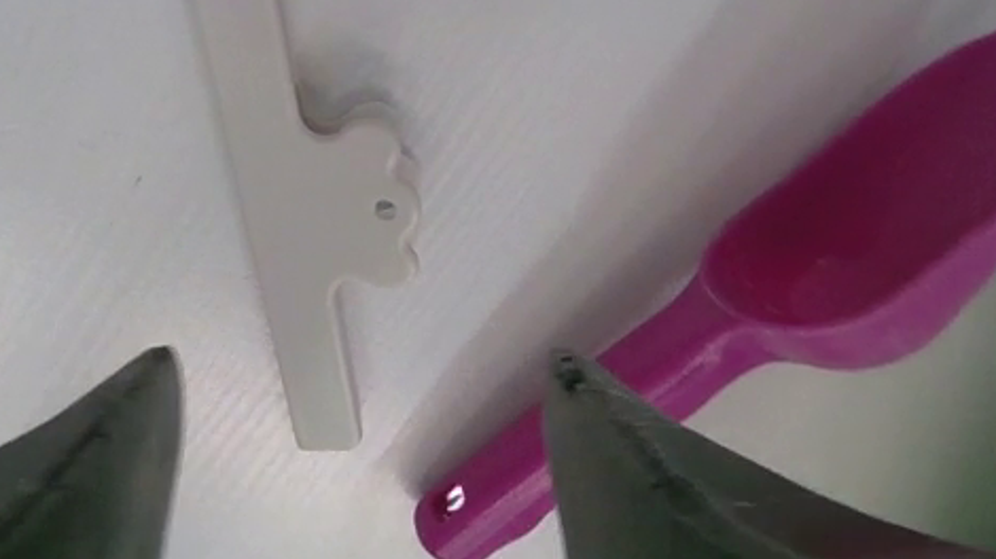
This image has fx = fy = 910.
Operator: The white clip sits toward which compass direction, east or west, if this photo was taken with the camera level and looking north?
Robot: west
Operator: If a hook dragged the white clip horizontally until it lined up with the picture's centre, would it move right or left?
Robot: right
